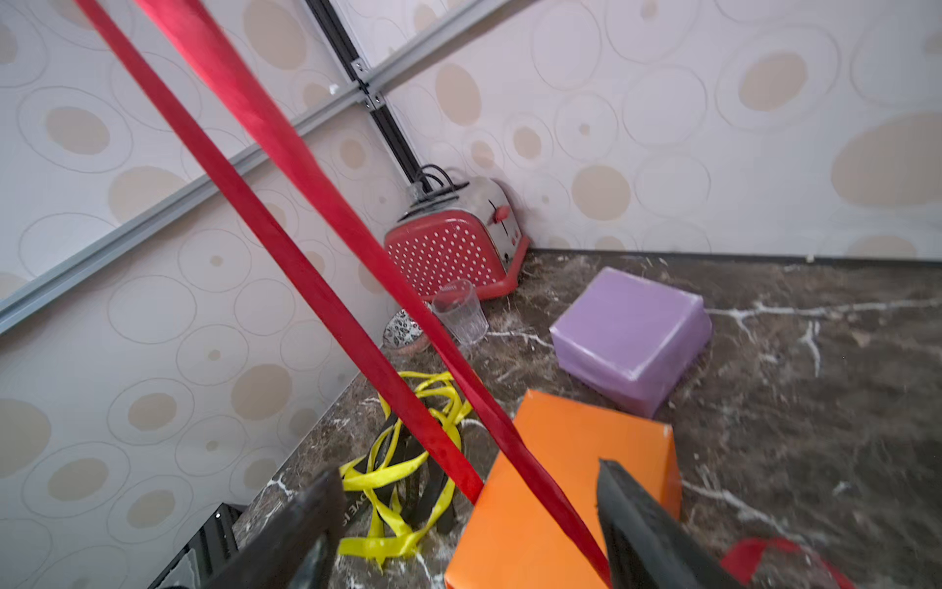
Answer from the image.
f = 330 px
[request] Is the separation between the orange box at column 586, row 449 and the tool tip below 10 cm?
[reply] no
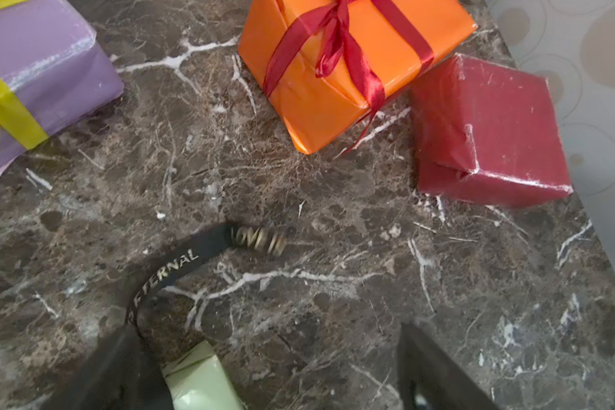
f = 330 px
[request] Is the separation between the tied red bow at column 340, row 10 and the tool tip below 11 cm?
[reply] no
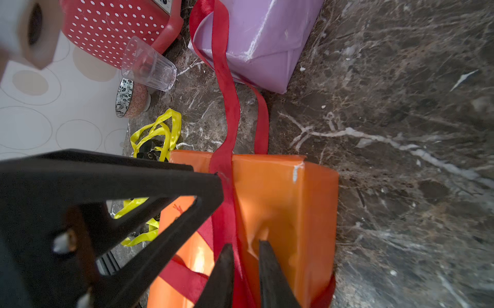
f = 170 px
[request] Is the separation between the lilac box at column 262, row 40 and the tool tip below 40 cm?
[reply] yes
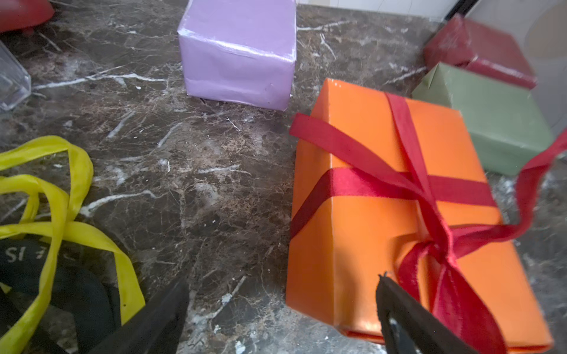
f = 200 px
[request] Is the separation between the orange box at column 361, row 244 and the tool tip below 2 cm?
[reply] no
